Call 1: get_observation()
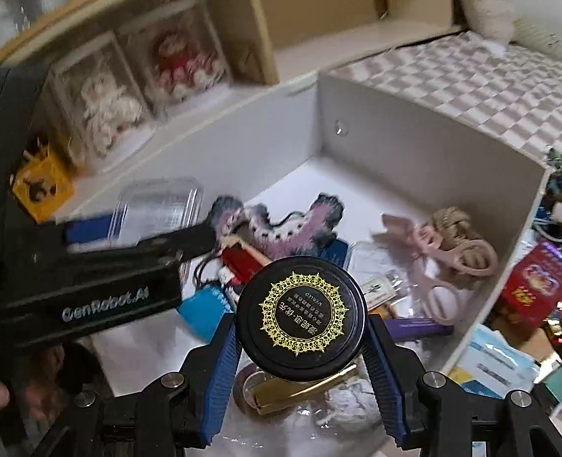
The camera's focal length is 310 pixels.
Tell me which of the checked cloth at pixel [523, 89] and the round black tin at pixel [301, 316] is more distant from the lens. the checked cloth
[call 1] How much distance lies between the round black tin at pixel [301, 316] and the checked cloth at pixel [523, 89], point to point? ~72.8 cm
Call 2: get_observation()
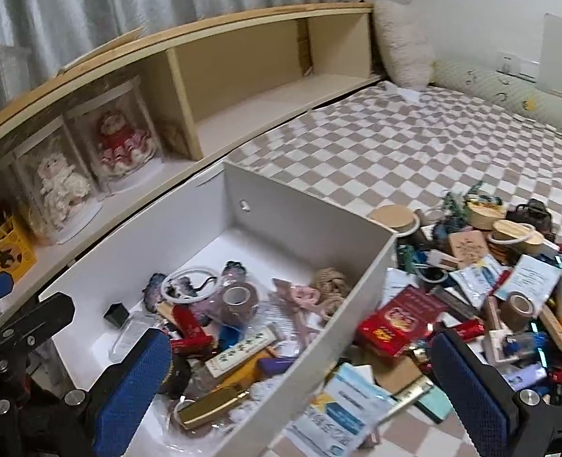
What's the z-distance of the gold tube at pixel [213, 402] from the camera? ~25.6 cm
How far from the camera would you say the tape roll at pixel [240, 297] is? ~34.3 cm
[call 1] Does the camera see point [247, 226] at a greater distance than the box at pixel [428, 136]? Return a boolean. true
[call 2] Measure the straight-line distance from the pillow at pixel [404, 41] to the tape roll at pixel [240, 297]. ~93.9 cm
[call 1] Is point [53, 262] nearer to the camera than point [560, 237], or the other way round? point [53, 262]
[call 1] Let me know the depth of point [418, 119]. ~25.4 cm
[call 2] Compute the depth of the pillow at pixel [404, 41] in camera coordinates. ~80.5 cm
